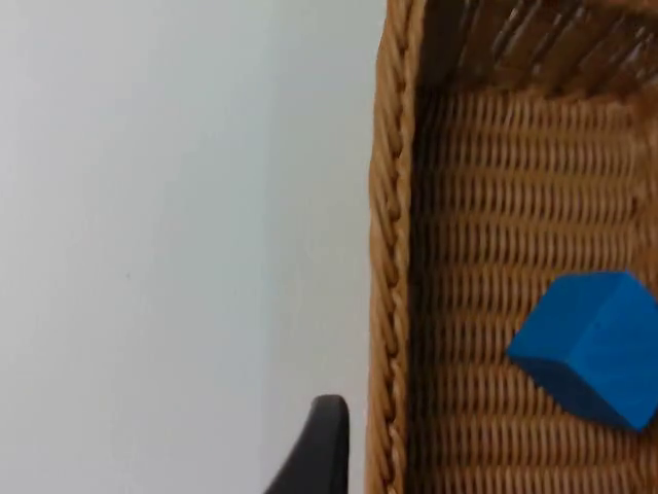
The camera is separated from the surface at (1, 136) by two hundred seventy-four millimetres.
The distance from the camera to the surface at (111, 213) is two hundred eighty-six millimetres.
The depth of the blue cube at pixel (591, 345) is two hundred seventy-five millimetres.
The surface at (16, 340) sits two hundred seventy-four millimetres from the camera.
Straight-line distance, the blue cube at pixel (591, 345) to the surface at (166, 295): one hundred ninety millimetres.
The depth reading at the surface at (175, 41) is two hundred ninety-three millimetres.
